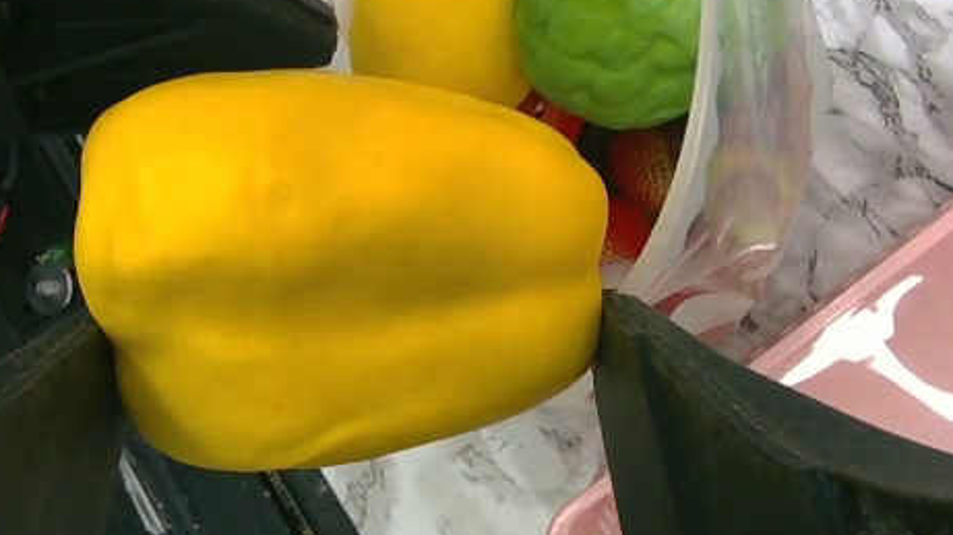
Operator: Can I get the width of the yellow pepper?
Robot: About 82 mm
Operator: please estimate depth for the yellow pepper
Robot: About 120 mm
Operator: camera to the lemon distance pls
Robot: About 236 mm
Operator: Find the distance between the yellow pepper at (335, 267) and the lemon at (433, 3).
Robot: About 135 mm
